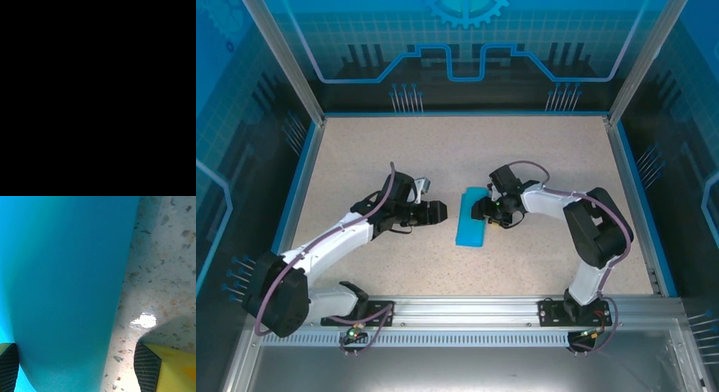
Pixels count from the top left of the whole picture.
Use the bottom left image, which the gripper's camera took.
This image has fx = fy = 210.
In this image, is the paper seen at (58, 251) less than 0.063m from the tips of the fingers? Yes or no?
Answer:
yes
